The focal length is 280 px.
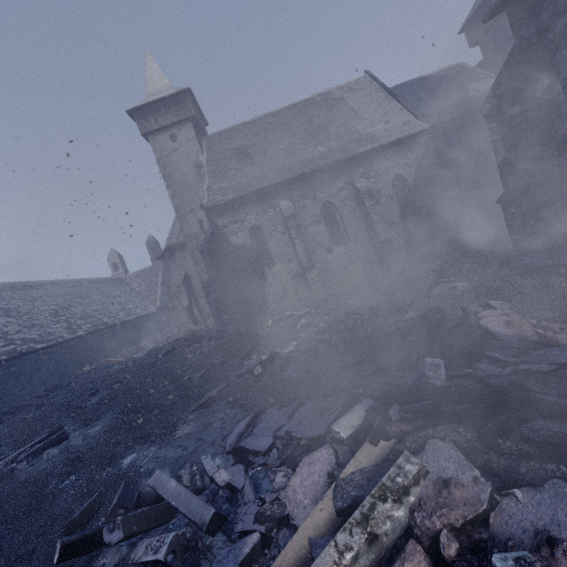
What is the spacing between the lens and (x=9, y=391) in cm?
1481

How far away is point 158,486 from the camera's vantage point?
339 centimetres

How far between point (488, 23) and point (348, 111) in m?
12.7

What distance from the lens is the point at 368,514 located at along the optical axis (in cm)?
202

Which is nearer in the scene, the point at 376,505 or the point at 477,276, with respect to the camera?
the point at 376,505

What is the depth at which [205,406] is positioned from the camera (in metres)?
6.32

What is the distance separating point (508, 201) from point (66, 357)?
81.4 feet

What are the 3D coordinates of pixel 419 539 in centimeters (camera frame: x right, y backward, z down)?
(89, -185, 167)

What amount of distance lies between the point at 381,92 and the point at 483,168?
26.3 ft

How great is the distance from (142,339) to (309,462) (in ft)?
95.6

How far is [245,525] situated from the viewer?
277cm

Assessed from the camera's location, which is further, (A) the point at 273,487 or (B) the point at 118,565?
(A) the point at 273,487

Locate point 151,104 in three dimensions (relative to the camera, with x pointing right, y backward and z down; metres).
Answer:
(-8.50, -18.31, -11.59)

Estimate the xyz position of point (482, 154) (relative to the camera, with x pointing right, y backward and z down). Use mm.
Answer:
(11455, -16328, -7424)

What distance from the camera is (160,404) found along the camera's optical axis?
21.9 ft

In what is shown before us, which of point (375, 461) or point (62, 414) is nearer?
point (375, 461)

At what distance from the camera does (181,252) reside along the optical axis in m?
23.1

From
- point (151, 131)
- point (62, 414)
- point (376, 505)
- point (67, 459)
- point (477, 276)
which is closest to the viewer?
point (376, 505)

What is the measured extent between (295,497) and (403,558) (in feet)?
3.40

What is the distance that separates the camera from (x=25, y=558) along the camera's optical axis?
3068mm

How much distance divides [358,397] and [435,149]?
17.5 m

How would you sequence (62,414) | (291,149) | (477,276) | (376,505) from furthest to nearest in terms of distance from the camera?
(291,149) → (62,414) → (477,276) → (376,505)

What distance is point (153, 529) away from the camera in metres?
3.08
